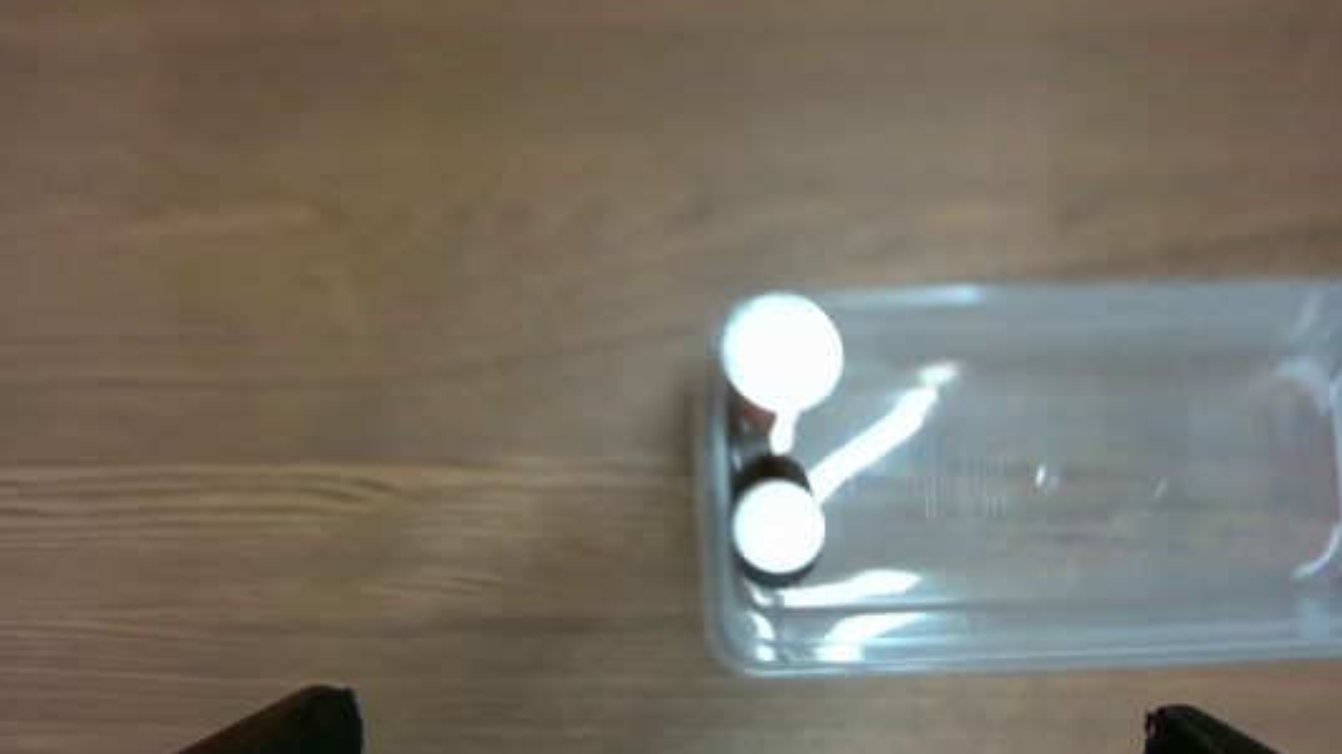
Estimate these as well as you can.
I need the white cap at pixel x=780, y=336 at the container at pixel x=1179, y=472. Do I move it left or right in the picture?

right

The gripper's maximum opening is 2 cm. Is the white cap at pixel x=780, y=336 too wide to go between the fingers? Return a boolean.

true

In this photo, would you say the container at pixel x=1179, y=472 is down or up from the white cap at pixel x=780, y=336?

down

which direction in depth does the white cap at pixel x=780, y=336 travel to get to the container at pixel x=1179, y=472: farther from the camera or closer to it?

farther

